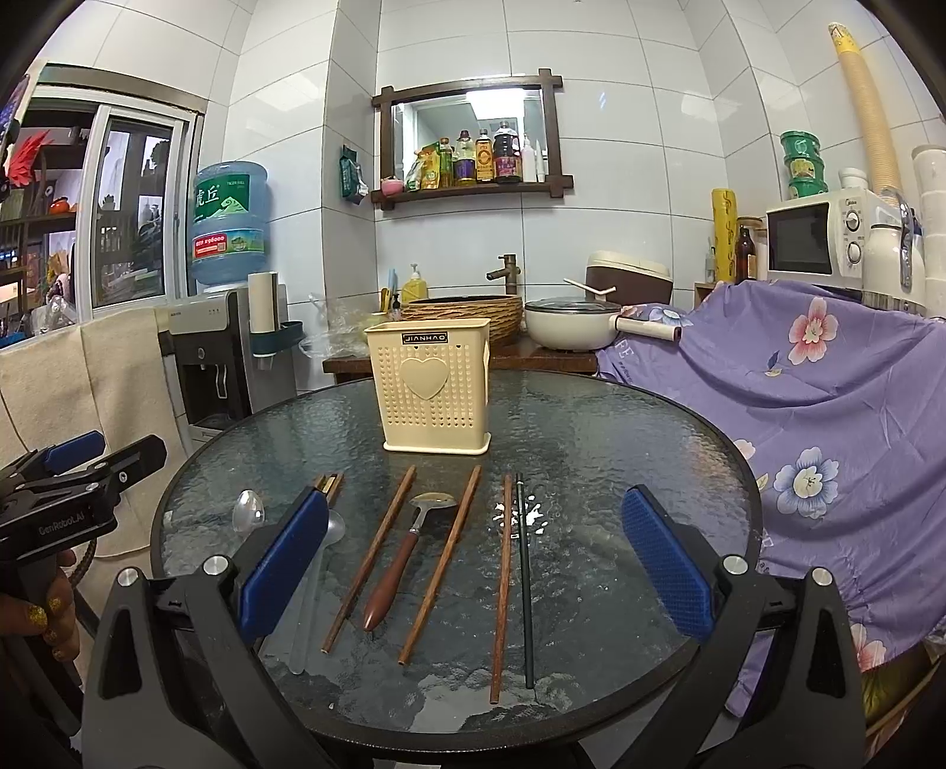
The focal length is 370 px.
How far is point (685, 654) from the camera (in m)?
0.145
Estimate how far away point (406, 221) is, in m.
1.346
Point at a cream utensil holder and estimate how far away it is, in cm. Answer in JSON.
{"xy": [430, 384], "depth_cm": 41.9}
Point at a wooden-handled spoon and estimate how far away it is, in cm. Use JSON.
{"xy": [408, 551], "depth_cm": 25.4}
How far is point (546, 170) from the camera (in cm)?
118.2
